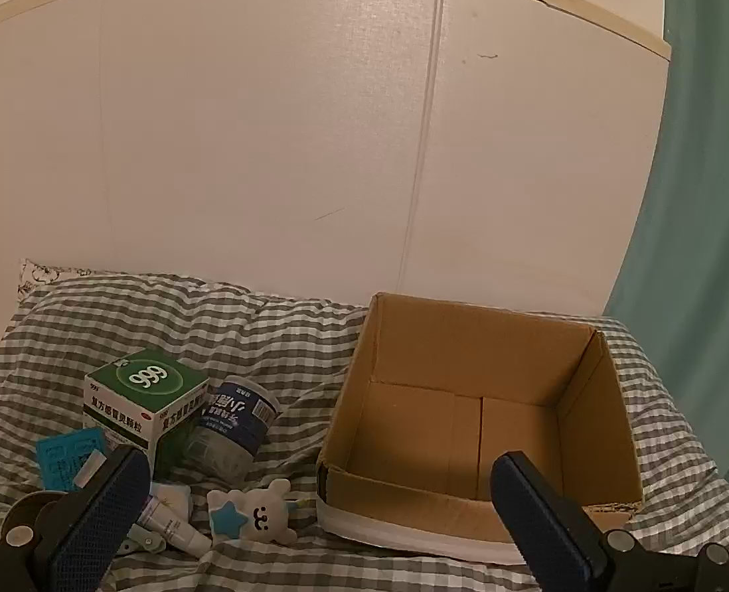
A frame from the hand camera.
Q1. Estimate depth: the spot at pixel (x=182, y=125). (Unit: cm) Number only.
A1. 41.2

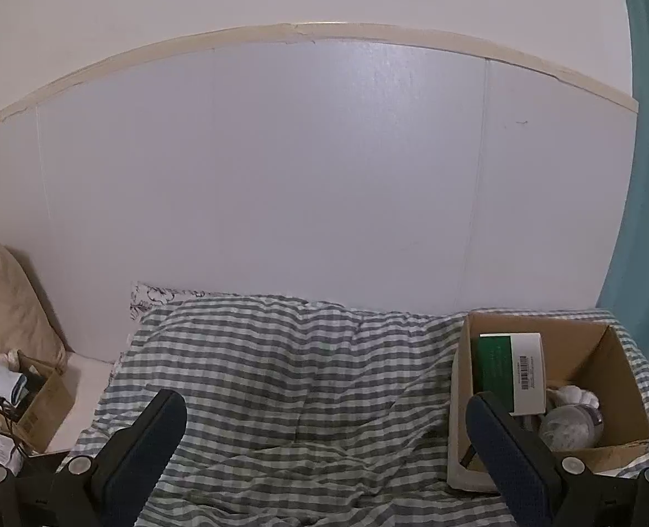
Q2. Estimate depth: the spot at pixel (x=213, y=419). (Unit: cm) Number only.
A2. 36.3

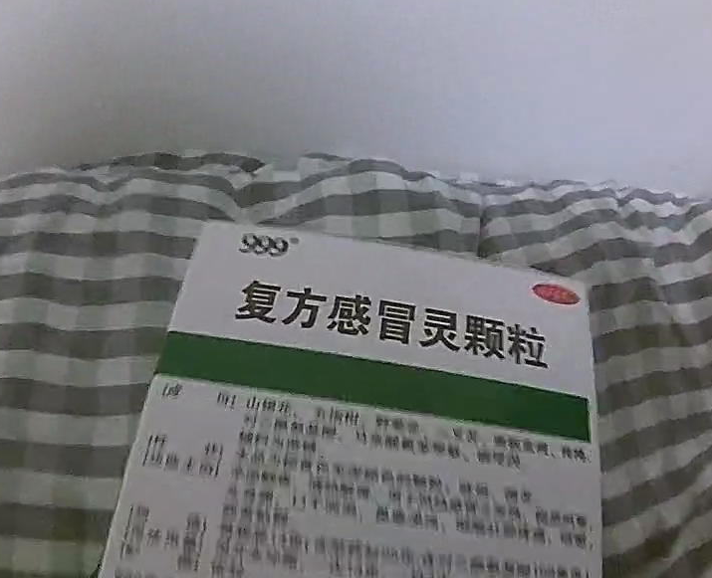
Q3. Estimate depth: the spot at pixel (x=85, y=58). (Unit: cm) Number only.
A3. 23.2

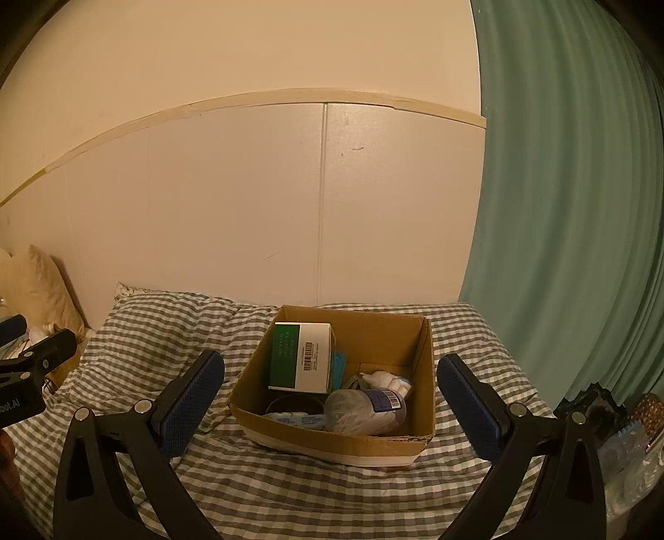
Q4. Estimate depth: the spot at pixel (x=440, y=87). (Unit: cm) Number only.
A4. 36.1

